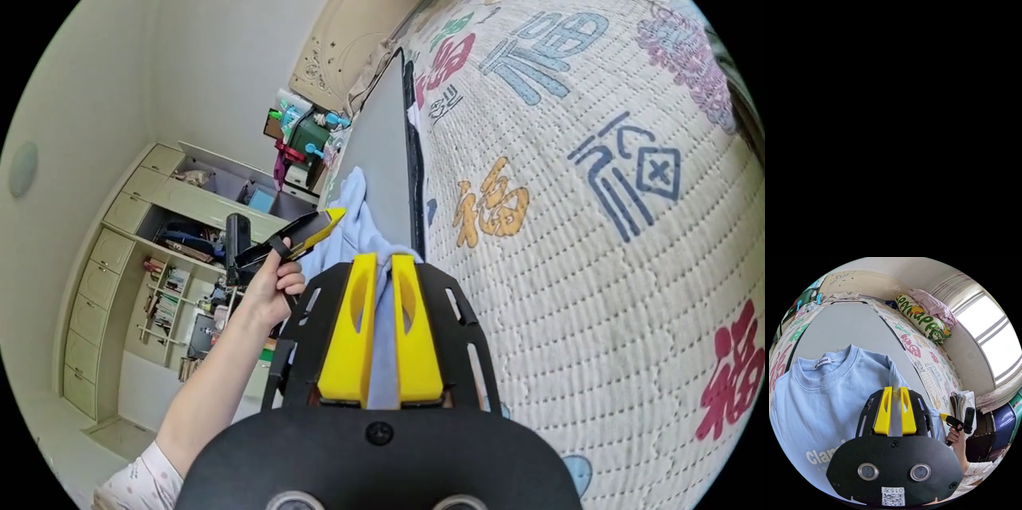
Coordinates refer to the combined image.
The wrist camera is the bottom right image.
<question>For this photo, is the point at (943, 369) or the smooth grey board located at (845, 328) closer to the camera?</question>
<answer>The smooth grey board located at (845, 328).</answer>
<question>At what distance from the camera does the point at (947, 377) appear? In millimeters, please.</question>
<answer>914 mm.</answer>
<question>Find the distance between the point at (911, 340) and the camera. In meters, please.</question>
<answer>0.730 m.</answer>
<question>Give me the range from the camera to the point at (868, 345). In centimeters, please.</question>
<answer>38.0 cm.</answer>
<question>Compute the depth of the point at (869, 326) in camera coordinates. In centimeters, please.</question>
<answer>46.2 cm.</answer>
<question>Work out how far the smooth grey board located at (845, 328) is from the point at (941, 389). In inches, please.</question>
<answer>37.3 in.</answer>
